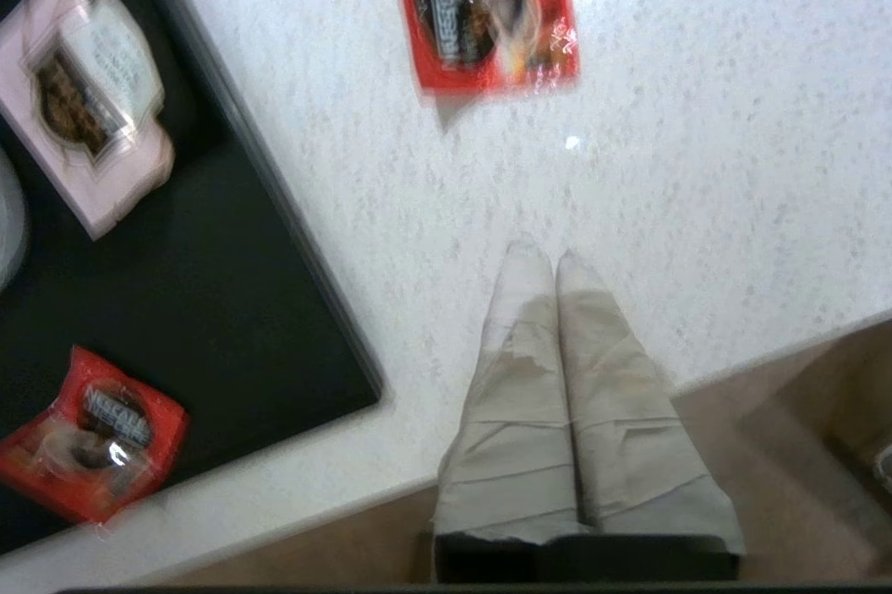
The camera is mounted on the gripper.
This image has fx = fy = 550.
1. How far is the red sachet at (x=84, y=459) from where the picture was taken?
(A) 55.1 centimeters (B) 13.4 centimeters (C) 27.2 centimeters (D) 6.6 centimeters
(C)
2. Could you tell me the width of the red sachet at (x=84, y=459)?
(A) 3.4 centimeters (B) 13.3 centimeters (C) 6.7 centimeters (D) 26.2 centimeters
(C)
